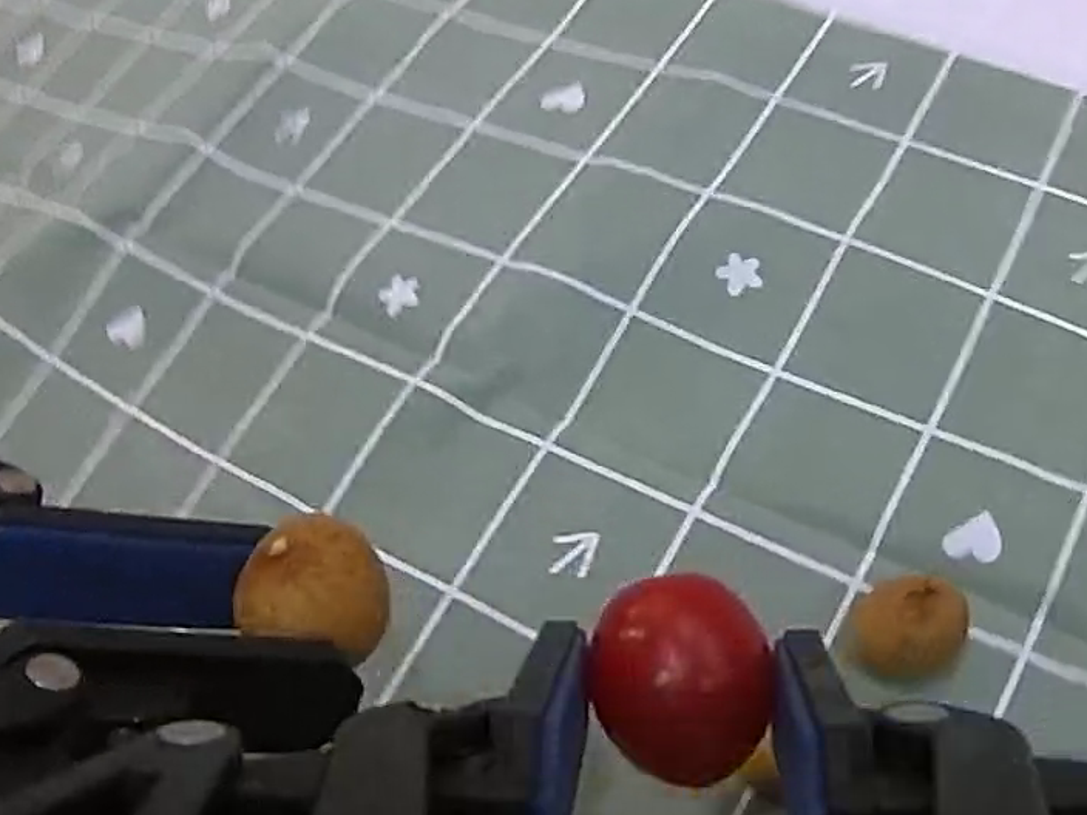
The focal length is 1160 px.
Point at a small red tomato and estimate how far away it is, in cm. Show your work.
Pixel: (680, 655)
Edges: (681, 574), (681, 786)
Size in the image = 786 - 574 = 212 px
Real size ≈ 2.8 cm
Distance = focal length · real size / size in the image = 1160 · 2.8 / 212 = 15.3 cm
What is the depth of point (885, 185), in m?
0.366
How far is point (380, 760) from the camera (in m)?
0.091
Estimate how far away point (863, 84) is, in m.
0.393
